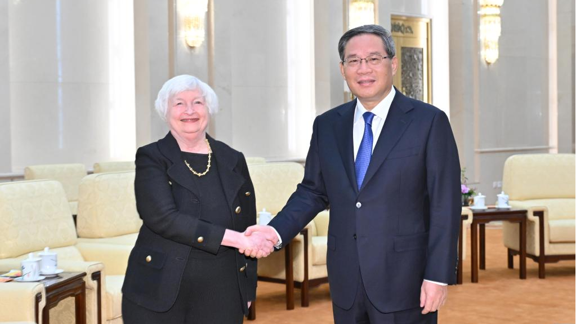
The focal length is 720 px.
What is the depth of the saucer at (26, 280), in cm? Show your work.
Opposite edges: (13, 280), (44, 278)
Real span: about 16.0 cm
Span in the image = sqrt((44 - 13)^2 + (280 - 278)^2) = 31 px
Distance from the camera = focal length * real span / span in the image = 720 * 16.0 / 31 = 371.6 cm
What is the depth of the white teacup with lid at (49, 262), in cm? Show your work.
Opposite edges: (47, 247), (47, 275)
Real span: about 15.0 cm
Span in the image = 275 - 247 = 28 px
Distance from the camera = focal length * real span / span in the image = 720 * 15.0 / 28 = 385.7 cm
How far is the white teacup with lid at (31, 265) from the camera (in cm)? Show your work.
Opposite edges: (30, 252), (30, 281)
Real span: about 14.6 cm
Span in the image = 281 - 252 = 29 px
Distance from the camera = focal length * real span / span in the image = 720 * 14.6 / 29 = 362.5 cm
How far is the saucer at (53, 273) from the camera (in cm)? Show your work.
Opposite edges: (40, 274), (63, 271)
Real span: about 12.5 cm
Span in the image = sqrt((63 - 40)^2 + (274 - 271)^2) = 23 px
Distance from the camera = focal length * real span / span in the image = 720 * 12.5 / 23 = 391.3 cm
